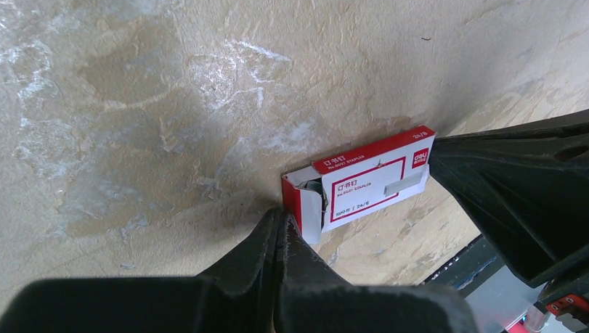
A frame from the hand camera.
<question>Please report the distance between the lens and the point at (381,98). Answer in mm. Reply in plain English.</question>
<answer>The distance from the camera to the point at (381,98) is 142 mm.</answer>
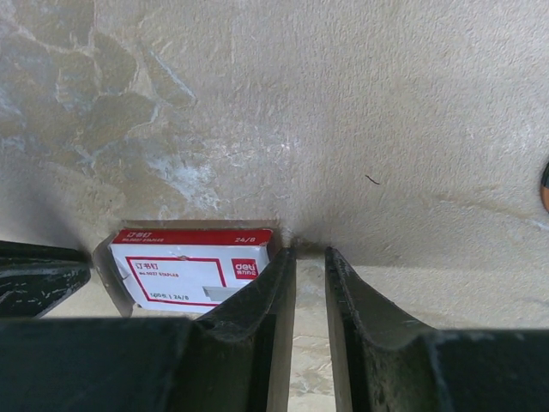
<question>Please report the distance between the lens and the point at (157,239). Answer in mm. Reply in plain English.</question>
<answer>The distance from the camera to the point at (157,239) is 158 mm.</answer>
